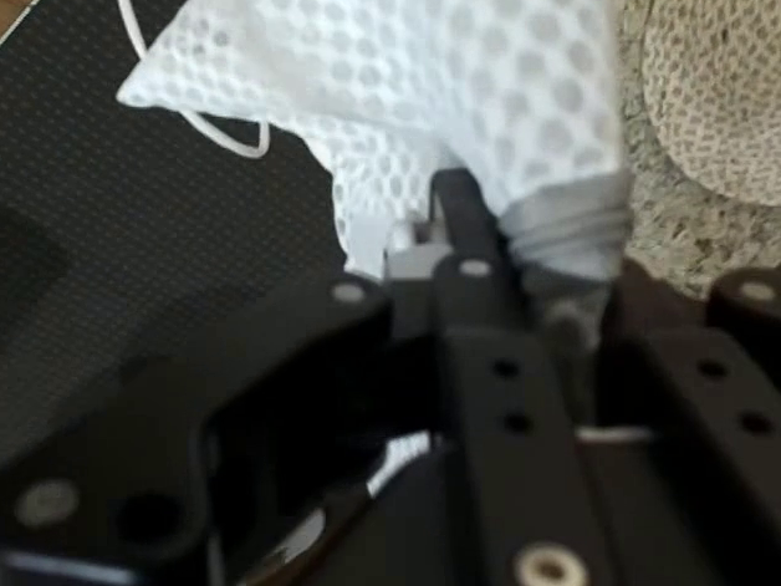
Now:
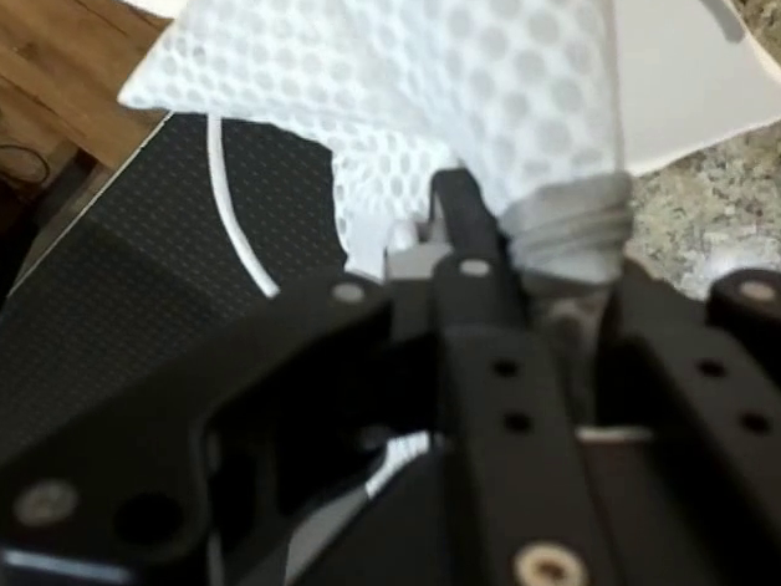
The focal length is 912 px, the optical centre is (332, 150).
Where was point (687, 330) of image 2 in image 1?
on the gripper
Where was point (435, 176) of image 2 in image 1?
moved
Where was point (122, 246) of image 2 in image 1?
out of view
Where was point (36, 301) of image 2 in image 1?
out of view
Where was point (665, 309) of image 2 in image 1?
on the gripper
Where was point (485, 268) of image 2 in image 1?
on the gripper
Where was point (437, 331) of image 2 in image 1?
on the gripper
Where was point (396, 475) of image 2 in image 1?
on the gripper
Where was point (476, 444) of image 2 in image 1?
on the gripper
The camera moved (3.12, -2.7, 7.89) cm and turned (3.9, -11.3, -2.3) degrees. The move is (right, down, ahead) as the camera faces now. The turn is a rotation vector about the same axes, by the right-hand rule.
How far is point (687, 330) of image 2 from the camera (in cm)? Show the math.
Same point in image 1: it moves with the camera, so can't triangulate
Depth ≈ 10.5 cm
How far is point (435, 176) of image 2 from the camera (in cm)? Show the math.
Same point in image 1: it moved, so can't triangulate
Depth ≈ 16.4 cm
